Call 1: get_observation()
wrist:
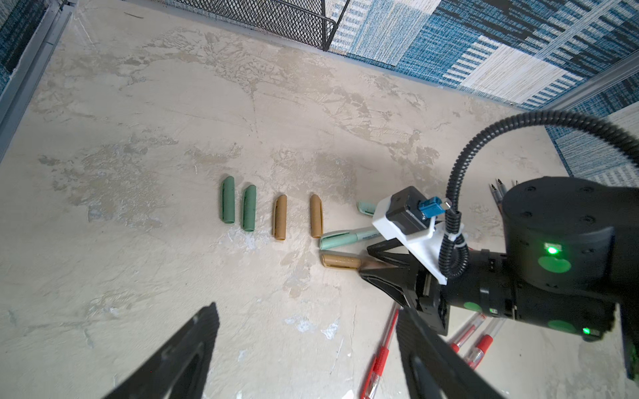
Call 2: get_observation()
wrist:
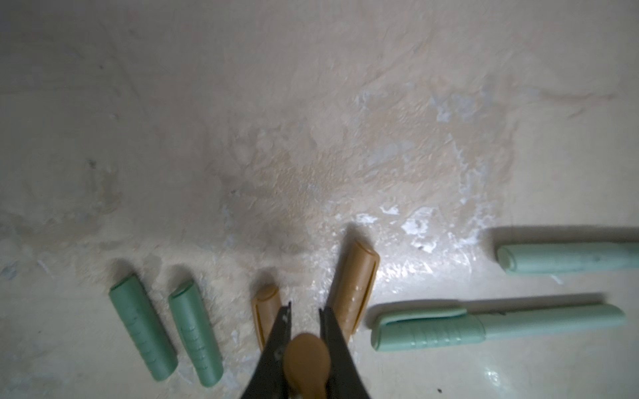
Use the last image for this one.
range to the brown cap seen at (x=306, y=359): 6.5 cm
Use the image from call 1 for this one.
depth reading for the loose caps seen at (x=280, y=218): 29.6 cm
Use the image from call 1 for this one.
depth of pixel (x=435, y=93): 54.0 cm
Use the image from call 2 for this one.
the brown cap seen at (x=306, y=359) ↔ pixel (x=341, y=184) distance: 6.8 cm
